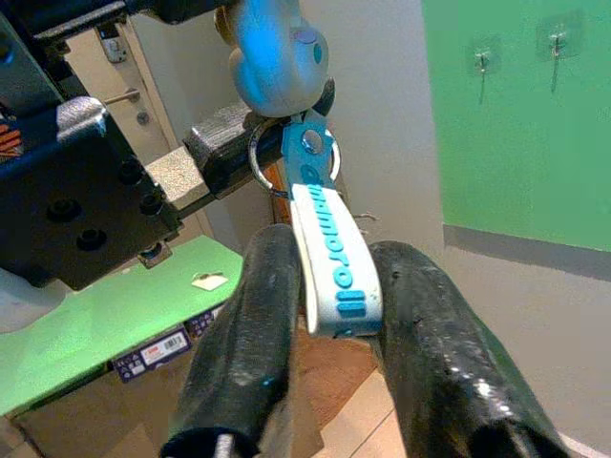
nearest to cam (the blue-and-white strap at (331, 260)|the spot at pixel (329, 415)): the blue-and-white strap at (331, 260)
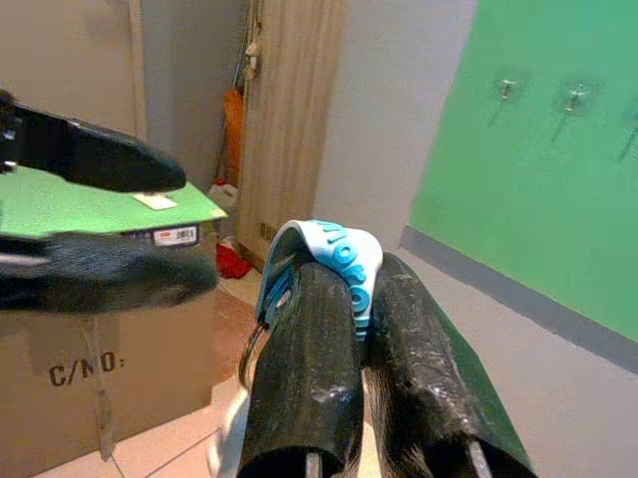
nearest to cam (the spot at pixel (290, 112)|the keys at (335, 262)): the keys at (335, 262)
